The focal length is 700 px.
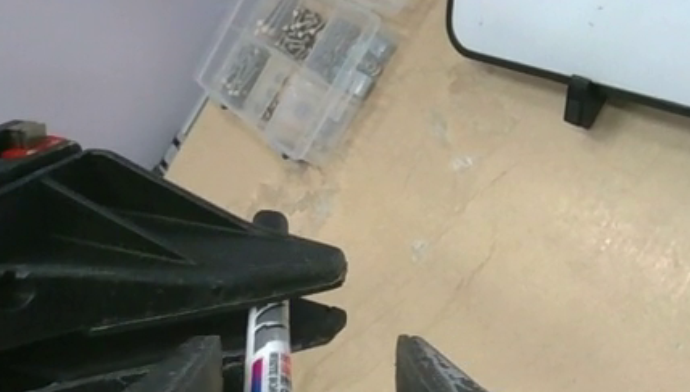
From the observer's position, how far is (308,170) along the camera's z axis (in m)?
0.62

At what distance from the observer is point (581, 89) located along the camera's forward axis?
0.43m

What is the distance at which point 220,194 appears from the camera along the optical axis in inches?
27.29

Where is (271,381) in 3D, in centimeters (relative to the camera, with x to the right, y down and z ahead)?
(-1.5, 3.7, 13.9)

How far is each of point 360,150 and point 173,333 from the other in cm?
43.1

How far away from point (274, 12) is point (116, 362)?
55.7 centimetres

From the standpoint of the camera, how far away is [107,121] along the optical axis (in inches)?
30.24

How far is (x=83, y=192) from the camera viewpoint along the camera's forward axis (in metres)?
0.19

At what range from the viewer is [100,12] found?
2.310 ft

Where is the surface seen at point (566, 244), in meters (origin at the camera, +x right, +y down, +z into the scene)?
(0.138, 0.031, 0.443)

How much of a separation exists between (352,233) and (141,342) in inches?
16.05

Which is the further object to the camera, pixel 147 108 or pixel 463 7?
pixel 147 108

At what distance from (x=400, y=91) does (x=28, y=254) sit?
43.5cm

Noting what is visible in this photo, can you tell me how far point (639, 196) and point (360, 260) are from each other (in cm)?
21.3

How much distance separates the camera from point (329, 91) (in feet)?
1.89

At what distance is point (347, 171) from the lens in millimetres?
586

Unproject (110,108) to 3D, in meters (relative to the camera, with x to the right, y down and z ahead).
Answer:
(-0.259, -0.095, 0.763)

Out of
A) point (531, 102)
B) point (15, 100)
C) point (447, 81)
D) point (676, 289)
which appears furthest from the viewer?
point (15, 100)

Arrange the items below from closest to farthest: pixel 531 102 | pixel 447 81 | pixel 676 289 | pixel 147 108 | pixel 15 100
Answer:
pixel 676 289
pixel 531 102
pixel 447 81
pixel 15 100
pixel 147 108

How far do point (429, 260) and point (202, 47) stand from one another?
16.41 inches

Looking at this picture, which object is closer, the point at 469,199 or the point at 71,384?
the point at 71,384

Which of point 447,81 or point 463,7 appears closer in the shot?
point 463,7

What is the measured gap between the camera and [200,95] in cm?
81.8
